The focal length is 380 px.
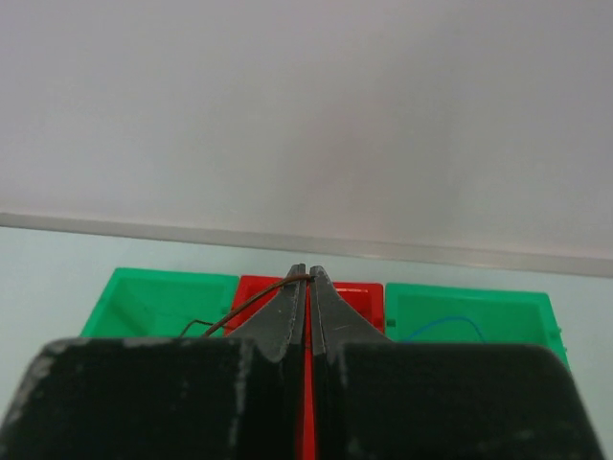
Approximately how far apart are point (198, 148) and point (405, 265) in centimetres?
25.1

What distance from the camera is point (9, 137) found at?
1.374 ft

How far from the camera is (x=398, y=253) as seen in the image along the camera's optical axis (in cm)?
43.1

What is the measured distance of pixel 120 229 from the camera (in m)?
0.500

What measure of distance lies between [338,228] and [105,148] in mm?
271

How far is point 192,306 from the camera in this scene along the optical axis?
13.93 inches

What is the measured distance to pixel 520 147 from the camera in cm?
31.1

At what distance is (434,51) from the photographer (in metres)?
0.264

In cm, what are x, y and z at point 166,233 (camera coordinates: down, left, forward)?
(0.1, 18.9, 48.7)

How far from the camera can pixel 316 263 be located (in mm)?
427

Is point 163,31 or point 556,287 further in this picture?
point 556,287

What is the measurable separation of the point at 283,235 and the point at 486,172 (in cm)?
23.8

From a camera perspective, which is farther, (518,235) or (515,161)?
(518,235)

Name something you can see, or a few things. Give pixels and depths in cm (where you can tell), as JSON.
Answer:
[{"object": "thin brown cable", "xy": [268, 289]}, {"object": "blue cable", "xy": [456, 318]}, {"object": "red bin", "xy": [359, 293], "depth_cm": 30.1}]

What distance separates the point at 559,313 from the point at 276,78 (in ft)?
1.104

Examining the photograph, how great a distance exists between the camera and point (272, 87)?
12.23 inches

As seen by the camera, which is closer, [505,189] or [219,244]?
[505,189]

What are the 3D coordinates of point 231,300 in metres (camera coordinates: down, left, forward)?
(0.055, 0.065, 0.307)
